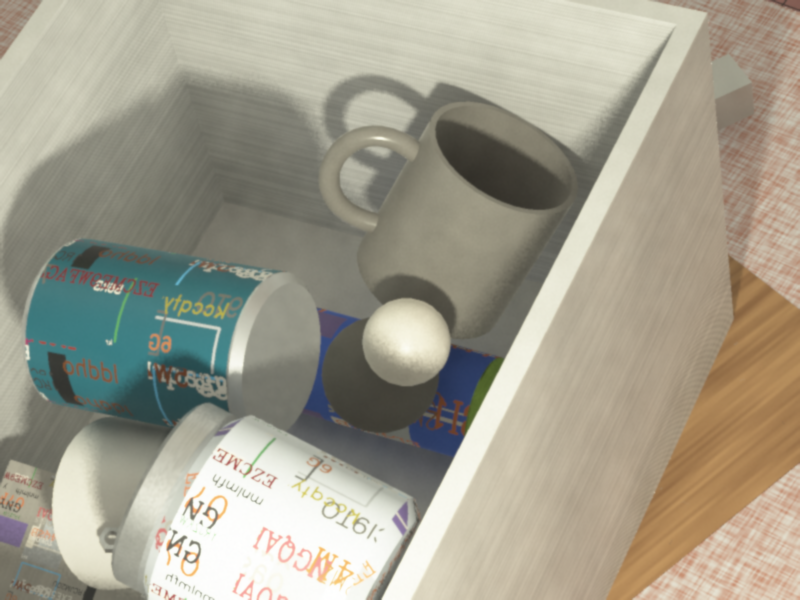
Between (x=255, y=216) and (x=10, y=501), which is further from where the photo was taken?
(x=255, y=216)

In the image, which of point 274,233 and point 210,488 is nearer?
point 210,488

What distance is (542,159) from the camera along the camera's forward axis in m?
1.178

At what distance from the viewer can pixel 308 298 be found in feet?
3.455

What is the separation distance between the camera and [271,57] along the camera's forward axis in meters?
1.228

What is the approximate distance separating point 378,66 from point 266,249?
167mm

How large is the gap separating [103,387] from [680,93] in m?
0.279

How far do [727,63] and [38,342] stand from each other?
0.453 metres

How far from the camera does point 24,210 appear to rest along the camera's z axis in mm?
1163

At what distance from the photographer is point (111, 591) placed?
44.11 inches

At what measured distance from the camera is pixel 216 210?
1.345 metres

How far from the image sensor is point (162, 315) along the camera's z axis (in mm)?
1026

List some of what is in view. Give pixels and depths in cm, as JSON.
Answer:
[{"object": "jar", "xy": [258, 518], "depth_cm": 93.2}, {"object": "can", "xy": [169, 335], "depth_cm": 102.2}]

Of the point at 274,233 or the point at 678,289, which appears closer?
the point at 678,289

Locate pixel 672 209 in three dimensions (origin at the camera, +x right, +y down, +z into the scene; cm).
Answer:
(12.2, -4.0, 110.5)

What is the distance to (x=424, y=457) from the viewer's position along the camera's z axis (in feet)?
4.017

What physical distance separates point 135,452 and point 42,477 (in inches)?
4.31

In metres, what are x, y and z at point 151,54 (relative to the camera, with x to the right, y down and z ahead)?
(-0.124, -0.123, 1.238)
